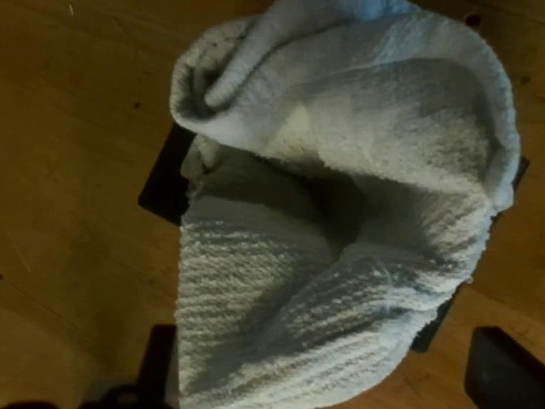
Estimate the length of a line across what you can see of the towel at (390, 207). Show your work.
Actual size ≈ 11.6 cm
Opposite edges: (184, 213), (510, 205)
Size in pixels = √((510 − 184)² + (213 − 205)²) = 326 px
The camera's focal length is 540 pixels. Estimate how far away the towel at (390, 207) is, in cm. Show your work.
Depth = focal length × actual size ÷ size in pixels = 540 × 11.6 ÷ 326 = 19.2 cm
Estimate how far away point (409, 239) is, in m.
0.187
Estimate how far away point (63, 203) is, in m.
0.412
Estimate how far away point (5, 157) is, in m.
0.432
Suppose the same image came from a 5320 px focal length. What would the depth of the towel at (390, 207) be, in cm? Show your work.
Depth = focal length × actual size ÷ size in pixels = 5320 × 11.6 ÷ 326 = 189.3 cm
